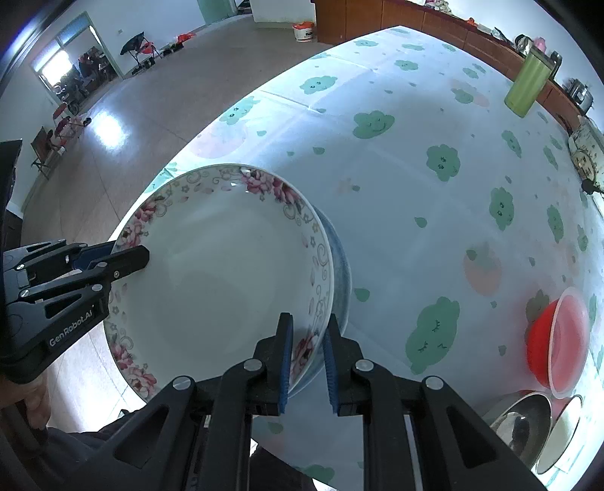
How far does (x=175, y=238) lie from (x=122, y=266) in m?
0.05

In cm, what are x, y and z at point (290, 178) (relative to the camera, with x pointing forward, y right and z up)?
(22.7, -1.4, 8.3)

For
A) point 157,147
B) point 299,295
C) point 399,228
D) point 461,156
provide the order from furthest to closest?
point 157,147 → point 461,156 → point 399,228 → point 299,295

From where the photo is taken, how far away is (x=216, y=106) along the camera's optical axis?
4.964 feet

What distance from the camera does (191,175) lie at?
15.3 cm

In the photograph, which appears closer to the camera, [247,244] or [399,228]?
[247,244]

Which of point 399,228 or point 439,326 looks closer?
point 439,326

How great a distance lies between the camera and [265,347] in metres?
0.09

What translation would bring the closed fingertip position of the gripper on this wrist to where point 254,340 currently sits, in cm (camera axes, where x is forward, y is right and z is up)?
(1.1, -3.3, -1.5)

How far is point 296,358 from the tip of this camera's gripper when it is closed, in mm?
21

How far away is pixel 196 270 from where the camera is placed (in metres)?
0.16

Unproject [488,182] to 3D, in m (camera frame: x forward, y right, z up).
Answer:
(0.208, 0.228, 0.097)

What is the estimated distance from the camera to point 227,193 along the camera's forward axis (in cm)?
16.1

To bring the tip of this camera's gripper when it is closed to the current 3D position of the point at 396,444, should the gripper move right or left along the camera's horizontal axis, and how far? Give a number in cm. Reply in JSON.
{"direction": "right", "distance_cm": 2.2}

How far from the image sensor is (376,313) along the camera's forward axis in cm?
18.2

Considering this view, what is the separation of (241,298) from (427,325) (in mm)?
152

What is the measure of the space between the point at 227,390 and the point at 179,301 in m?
0.11

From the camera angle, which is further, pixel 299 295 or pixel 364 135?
pixel 364 135

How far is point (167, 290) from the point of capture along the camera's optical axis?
0.16 metres

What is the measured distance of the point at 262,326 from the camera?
0.466 ft

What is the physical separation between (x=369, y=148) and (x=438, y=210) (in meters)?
0.10

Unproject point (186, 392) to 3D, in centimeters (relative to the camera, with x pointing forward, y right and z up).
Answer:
(6.1, -3.9, -4.4)

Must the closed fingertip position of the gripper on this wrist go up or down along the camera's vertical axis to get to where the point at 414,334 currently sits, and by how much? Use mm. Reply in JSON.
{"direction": "down", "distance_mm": 26}

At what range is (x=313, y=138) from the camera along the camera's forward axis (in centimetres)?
24.2

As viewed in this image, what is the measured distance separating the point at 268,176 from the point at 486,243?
0.731ft

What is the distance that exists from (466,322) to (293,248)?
0.17 meters

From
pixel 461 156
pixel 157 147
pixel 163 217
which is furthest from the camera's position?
pixel 157 147
